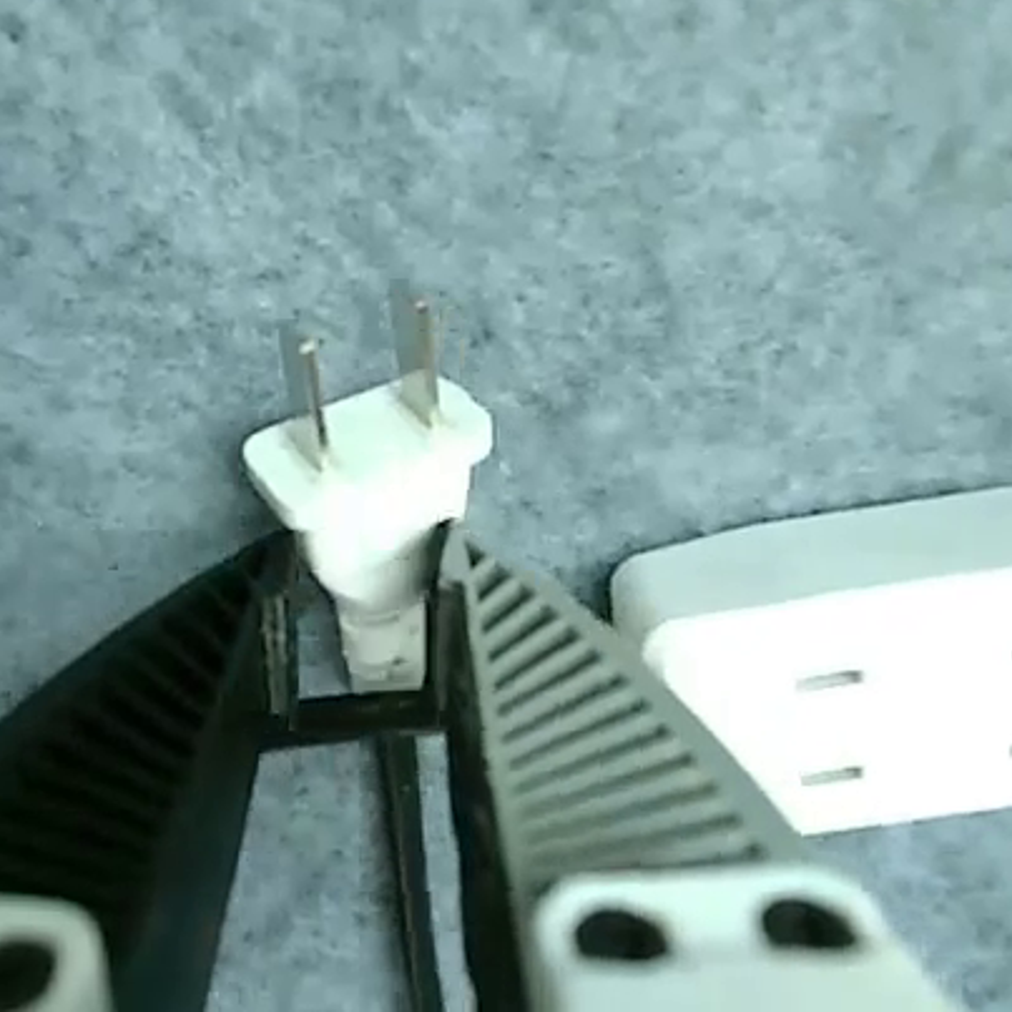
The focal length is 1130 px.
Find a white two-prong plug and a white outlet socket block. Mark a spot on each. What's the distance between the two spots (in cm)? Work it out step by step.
White two-prong plug: at (365, 470), depth ≈ 11.7 cm
White outlet socket block: at (887, 656), depth ≈ 12.0 cm
Offset in the image plane ≈ 5.8 cm
Depth offset = 12.0 − 11.7 = 0.3 cm
Straight-line distance = √(offset in the image plane² + depth offset²) = √(5.8² + 0.3²) = 5.8 cm
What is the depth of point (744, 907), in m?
0.08
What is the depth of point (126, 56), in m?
0.11
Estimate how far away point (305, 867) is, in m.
0.15
